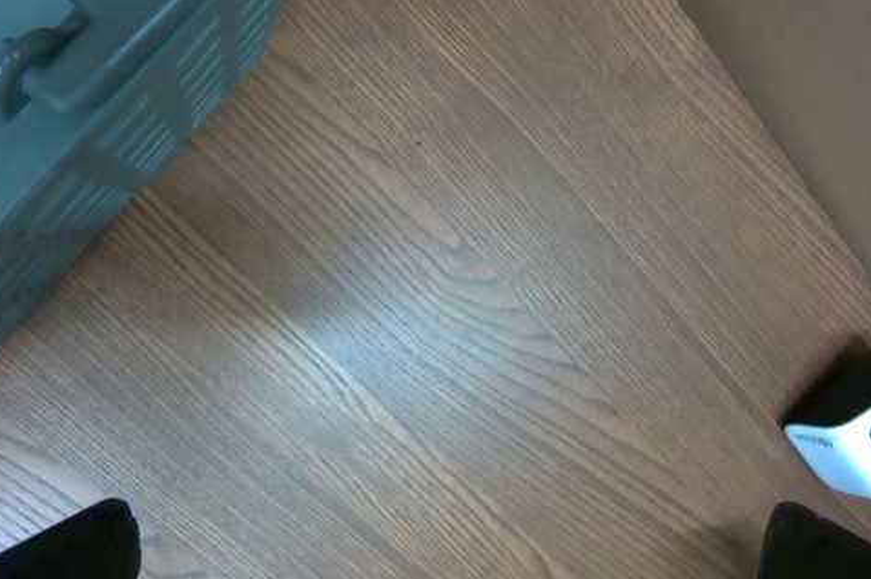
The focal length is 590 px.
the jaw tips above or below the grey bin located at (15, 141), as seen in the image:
below
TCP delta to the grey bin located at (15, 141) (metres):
0.12 left / 0.05 up / 0.10 forward
